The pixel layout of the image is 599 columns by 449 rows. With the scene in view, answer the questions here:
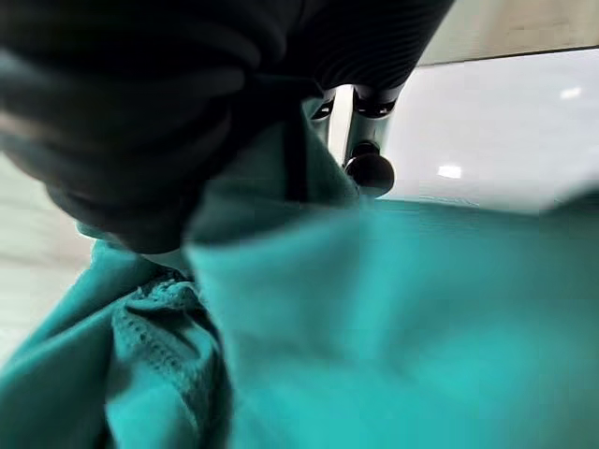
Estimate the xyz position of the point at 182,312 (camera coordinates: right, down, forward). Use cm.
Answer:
(-3.0, 2.2, 8.9)

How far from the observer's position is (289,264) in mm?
83

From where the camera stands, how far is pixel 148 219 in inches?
3.24

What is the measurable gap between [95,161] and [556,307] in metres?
0.108

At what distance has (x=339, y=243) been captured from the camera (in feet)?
0.265

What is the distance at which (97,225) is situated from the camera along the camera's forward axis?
8.2 cm

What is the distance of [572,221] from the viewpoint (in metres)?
0.071

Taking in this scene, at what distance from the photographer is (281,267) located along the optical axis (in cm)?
8.3

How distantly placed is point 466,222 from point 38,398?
0.430 ft

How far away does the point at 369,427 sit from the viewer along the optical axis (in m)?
0.071

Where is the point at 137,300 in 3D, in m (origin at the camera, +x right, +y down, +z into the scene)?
(-0.044, 0.019, 0.089)

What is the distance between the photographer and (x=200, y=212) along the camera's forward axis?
0.087 m

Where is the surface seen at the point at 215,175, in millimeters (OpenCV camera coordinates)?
(-20, -18, 86)

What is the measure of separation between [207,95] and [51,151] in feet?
0.117

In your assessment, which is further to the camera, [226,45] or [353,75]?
[353,75]

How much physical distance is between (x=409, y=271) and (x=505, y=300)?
0.022 m

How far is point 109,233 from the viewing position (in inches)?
3.33

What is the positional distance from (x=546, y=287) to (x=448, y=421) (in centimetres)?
3.8

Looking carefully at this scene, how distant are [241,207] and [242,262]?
0.016 metres

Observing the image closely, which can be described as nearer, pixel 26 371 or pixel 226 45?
pixel 226 45

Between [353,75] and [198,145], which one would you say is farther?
[353,75]
